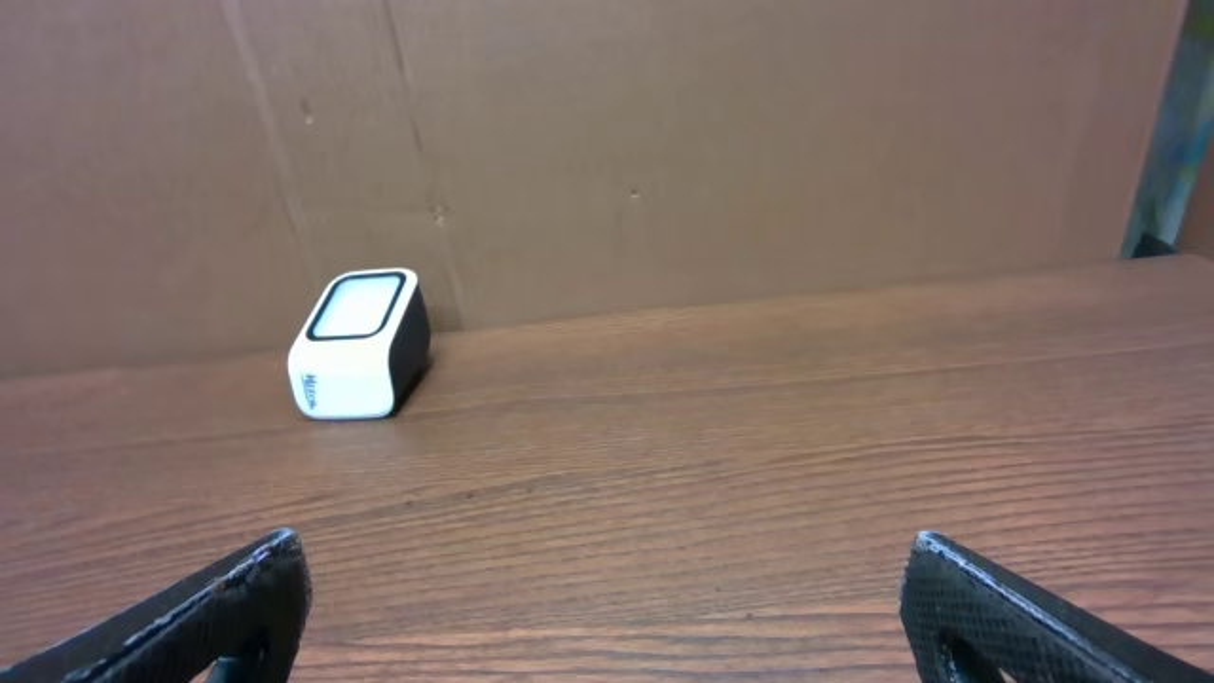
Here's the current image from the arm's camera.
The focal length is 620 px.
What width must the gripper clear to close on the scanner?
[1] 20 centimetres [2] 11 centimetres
[2]
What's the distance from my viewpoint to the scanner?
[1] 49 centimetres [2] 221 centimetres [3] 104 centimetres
[1]
